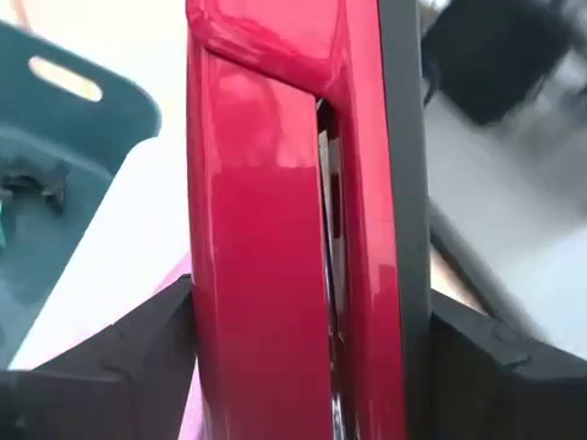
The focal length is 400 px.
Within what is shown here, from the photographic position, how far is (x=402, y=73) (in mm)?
77

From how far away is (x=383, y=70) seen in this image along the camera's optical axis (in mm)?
76

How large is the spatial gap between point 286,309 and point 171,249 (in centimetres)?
11.8

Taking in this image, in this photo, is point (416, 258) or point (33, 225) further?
point (33, 225)

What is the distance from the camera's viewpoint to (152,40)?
385 millimetres

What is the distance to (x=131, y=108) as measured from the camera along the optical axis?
0.231m

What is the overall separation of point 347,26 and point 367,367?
0.065 metres

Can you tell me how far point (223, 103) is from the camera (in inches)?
2.96

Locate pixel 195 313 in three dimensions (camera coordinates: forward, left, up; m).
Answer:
(0.087, 0.022, -0.021)

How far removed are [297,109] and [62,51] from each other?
21.5 centimetres

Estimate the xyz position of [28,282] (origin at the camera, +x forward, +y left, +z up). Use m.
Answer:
(0.212, 0.152, -0.036)

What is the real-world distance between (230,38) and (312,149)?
1.02 inches

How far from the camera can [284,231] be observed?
7.9cm

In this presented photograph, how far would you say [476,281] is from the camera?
0.358 meters

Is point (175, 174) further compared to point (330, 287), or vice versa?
point (175, 174)

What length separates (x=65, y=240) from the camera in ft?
0.769

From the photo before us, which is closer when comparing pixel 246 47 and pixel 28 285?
pixel 246 47

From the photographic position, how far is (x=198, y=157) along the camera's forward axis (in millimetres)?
77

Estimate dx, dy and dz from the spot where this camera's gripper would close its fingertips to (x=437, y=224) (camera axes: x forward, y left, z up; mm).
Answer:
(272, -133, 15)

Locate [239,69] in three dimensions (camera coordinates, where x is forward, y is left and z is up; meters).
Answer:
(0.075, 0.011, 0.029)

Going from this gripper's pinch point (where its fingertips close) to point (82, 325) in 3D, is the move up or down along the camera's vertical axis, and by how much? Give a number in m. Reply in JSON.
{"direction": "down", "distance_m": 0.025}

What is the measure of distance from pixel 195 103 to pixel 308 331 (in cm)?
5.1

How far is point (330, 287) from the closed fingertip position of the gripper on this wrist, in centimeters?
2.3

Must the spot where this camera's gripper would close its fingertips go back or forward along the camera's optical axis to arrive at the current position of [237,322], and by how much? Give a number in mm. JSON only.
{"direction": "back", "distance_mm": 31}

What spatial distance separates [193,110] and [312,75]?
0.079 feet
